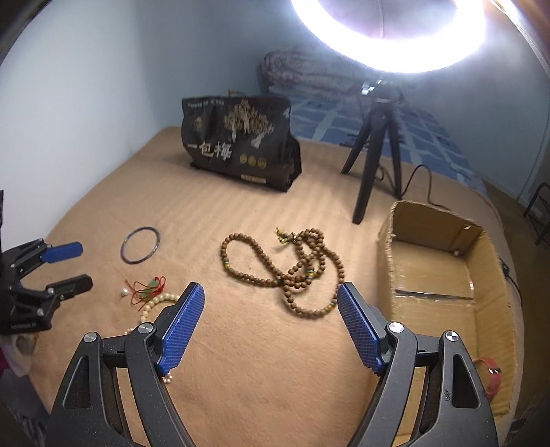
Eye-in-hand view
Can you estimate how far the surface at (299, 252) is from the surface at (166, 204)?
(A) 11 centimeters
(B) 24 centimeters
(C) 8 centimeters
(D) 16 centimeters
(B) 24 centimeters
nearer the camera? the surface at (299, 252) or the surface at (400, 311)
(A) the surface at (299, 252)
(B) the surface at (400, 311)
(B) the surface at (400, 311)
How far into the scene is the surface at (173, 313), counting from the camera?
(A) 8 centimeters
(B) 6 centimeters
(A) 8 centimeters
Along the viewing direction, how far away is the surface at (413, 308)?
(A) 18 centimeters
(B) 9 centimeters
(A) 18 centimeters
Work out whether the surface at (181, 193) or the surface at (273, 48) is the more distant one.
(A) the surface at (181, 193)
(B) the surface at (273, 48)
(B) the surface at (273, 48)
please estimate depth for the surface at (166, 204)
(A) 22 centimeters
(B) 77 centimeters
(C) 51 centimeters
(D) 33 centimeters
(D) 33 centimeters
